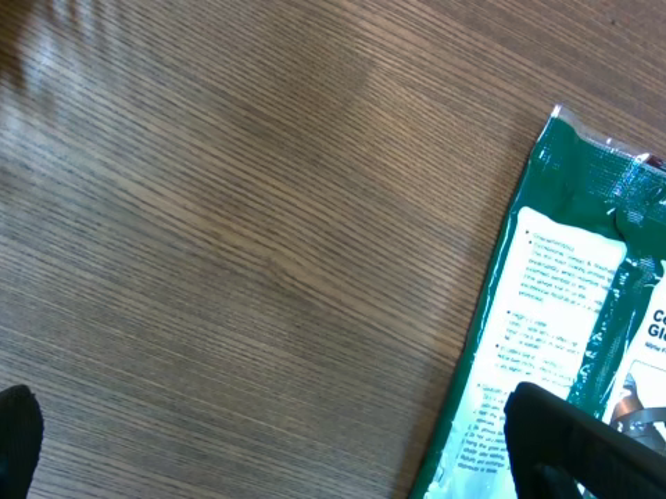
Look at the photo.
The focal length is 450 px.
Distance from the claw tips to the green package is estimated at 18 centimetres.
